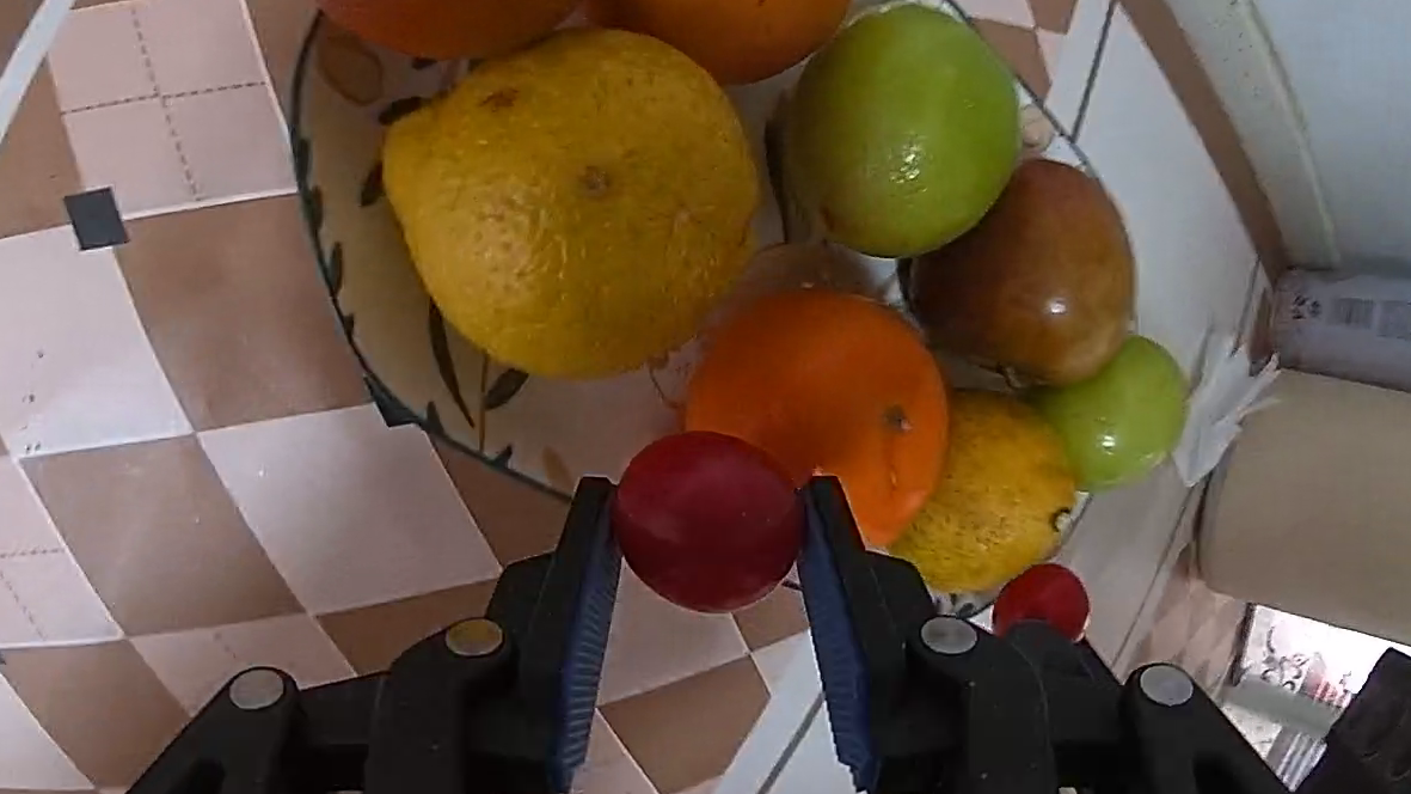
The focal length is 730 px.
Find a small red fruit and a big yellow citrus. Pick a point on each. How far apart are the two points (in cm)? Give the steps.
Small red fruit: pixel (707, 518), depth ≈ 10.6 cm
Big yellow citrus: pixel (571, 200), depth ≈ 10.0 cm
Difference across the image ≈ 5.0 cm
Depth difference = 10.6 − 10.0 = 0.6 cm
Total distance = √(difference across the image² + depth difference²) = √(5.0² + 0.6²) = 5.0 cm
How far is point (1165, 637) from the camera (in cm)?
36.8
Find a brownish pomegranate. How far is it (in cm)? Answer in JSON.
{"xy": [1028, 272], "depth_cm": 16.7}
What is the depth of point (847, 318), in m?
0.151
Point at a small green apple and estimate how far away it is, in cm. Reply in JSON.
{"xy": [1115, 414], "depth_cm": 19.3}
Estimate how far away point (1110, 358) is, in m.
0.181
